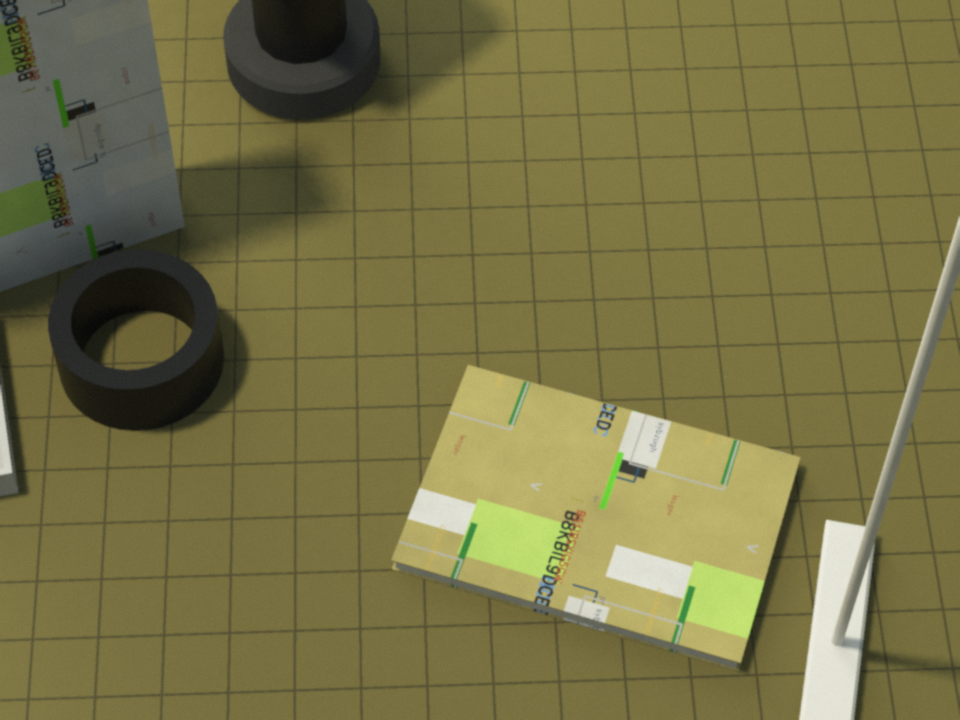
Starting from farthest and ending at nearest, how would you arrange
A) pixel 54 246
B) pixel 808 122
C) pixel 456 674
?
1. pixel 808 122
2. pixel 54 246
3. pixel 456 674

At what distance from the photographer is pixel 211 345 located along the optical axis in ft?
4.638

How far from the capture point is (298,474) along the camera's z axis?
1.415 m

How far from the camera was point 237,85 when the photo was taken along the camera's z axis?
1.567 meters

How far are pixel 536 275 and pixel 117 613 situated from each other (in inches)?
13.78

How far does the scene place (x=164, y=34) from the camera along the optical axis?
5.276 ft

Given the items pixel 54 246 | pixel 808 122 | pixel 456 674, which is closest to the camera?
pixel 456 674

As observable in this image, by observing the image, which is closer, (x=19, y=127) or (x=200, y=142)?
(x=19, y=127)

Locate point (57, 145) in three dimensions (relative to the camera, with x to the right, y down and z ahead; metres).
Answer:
(-0.255, -0.130, 1.399)

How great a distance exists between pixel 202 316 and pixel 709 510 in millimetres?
331

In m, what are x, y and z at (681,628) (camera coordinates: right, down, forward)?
(0.117, 0.156, 1.347)

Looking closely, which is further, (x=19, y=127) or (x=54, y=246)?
(x=54, y=246)

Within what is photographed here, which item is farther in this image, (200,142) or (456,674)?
(200,142)

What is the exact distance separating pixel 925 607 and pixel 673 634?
0.154m

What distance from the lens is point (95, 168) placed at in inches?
56.35

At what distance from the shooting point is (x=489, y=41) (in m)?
1.607

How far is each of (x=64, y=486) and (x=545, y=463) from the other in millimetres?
293

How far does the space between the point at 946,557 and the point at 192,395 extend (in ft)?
1.535

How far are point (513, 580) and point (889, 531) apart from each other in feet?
0.759

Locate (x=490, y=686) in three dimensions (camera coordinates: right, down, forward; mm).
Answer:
(6, 189, 1338)

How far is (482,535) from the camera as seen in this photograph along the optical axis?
137.9cm

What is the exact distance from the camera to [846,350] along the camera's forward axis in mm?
1469

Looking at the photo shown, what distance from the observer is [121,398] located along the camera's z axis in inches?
55.12
